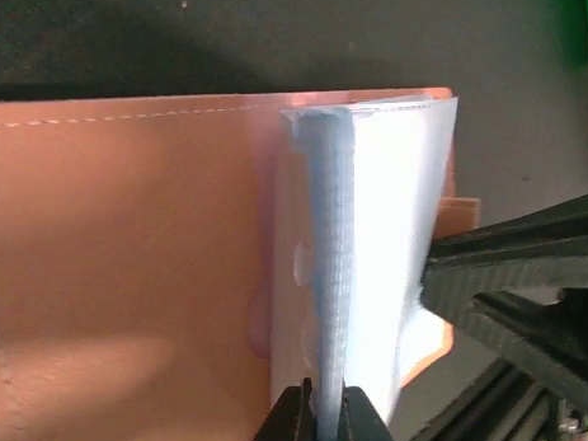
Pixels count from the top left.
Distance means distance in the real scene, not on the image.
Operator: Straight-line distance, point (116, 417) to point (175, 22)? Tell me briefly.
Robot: distance from point (116, 417) to point (175, 22) is roughly 79 millimetres
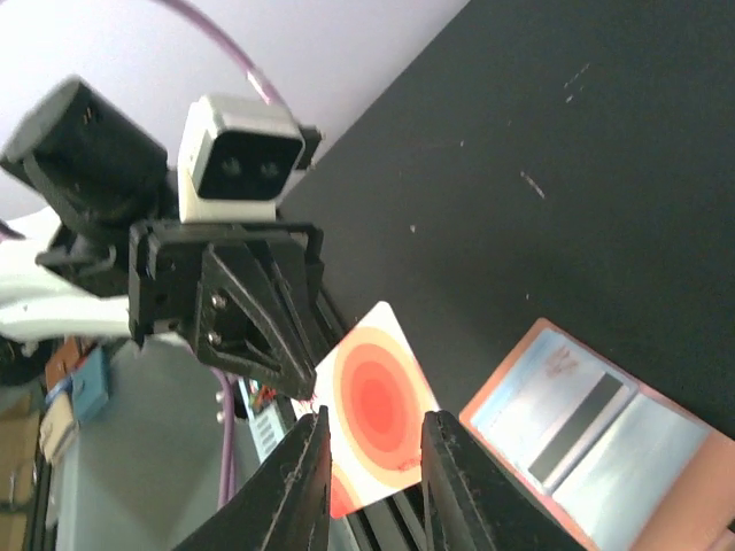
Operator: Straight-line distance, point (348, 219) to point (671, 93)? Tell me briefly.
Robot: distance from point (348, 219) to point (671, 93) is roughly 345 millimetres
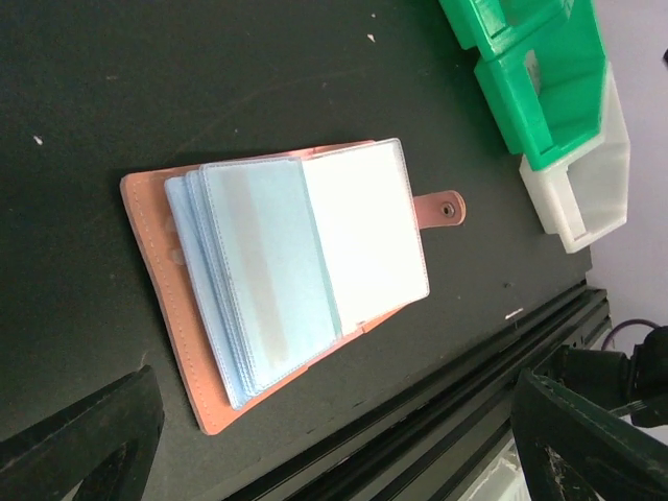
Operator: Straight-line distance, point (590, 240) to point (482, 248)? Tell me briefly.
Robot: distance from point (590, 240) to point (482, 248) is roughly 177 millimetres
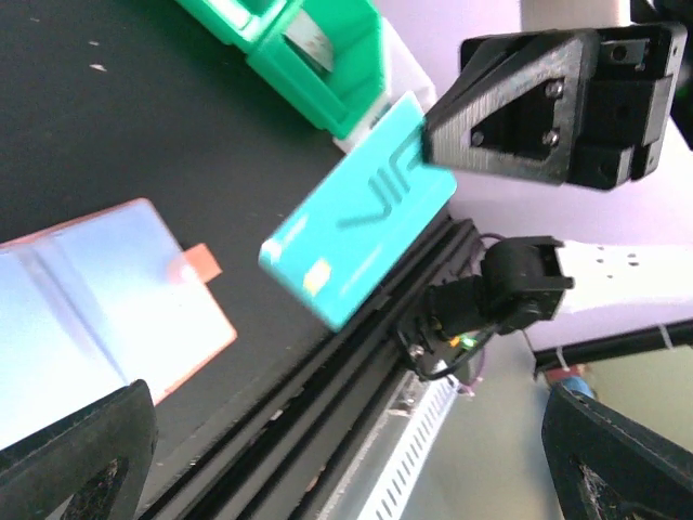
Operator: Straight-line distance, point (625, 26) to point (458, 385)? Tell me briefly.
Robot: distance from point (625, 26) to point (458, 385) is roughly 404 millimetres
